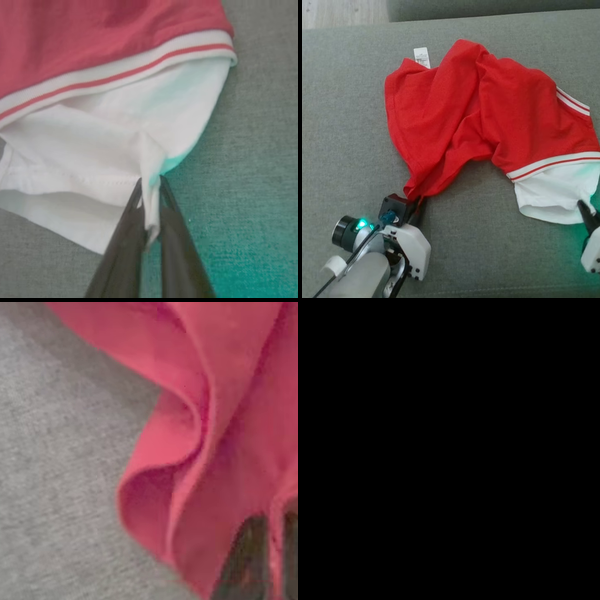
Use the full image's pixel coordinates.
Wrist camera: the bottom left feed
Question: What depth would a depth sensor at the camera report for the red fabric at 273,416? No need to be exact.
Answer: 107 mm.

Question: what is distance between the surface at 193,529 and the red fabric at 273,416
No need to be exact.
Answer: 35 mm.

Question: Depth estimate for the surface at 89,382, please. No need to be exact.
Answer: 126 mm.

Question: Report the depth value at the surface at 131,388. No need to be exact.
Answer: 122 mm.

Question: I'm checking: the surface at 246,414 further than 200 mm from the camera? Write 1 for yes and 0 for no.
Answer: 0

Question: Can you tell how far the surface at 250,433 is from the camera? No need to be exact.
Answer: 106 mm.

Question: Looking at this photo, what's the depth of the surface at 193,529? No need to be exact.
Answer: 98 mm.

